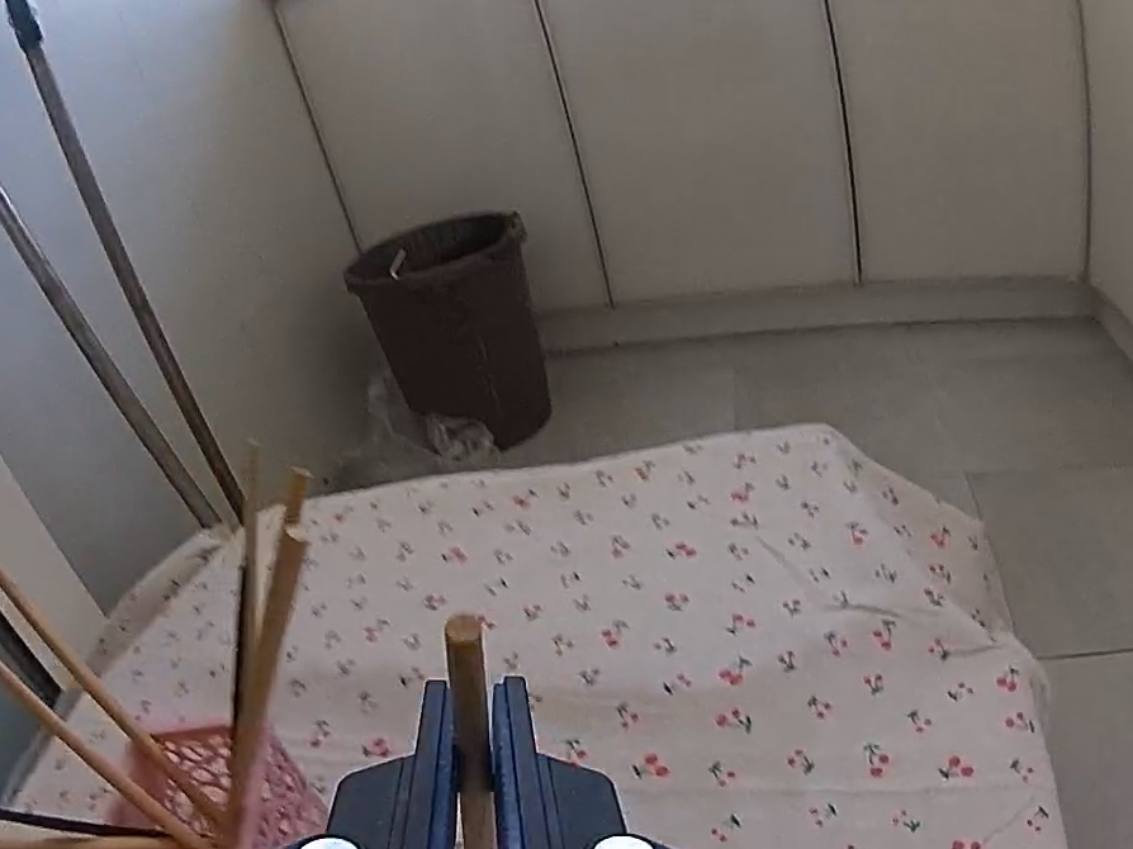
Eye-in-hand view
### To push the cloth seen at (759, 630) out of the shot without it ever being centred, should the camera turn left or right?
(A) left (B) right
A

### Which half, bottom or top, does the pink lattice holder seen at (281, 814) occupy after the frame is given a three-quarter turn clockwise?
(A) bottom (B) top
A

